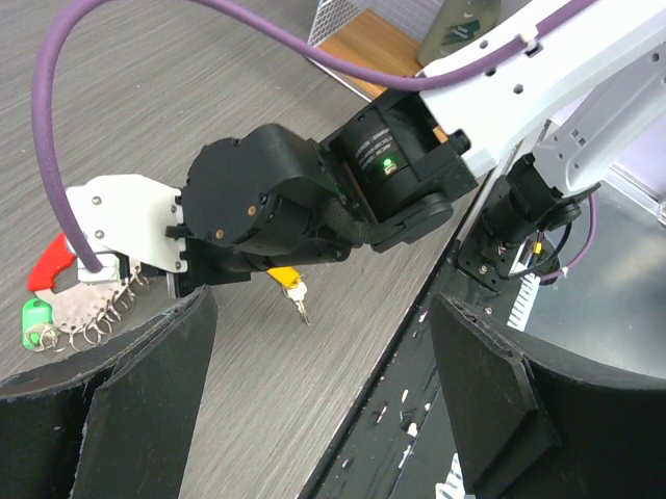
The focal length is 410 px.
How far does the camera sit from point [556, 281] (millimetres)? approx. 561 mm
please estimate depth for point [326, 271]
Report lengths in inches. approx. 18 in
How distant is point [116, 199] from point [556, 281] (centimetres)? approx. 55 cm
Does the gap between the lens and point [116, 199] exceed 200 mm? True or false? true
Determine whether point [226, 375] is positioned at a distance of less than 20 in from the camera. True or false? true
